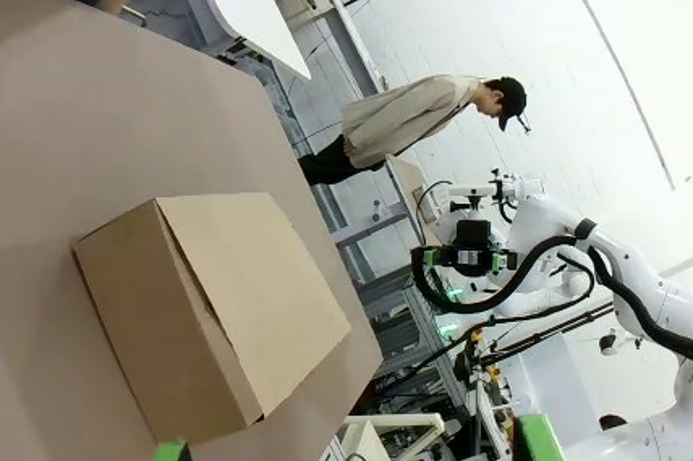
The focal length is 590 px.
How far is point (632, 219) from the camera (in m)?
3.787
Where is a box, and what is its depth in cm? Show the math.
Position in the image: (216, 306)
Edge pixels: (160, 197), (269, 414)
Apparent size = √((269 - 160)² + (414 - 197)²) = 243 px
True size ≈ 17.7 cm
Depth = focal length · true size / apparent size = 590 · 17.7 / 243 = 43.0 cm
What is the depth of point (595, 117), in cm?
374.4
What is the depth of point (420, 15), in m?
3.841
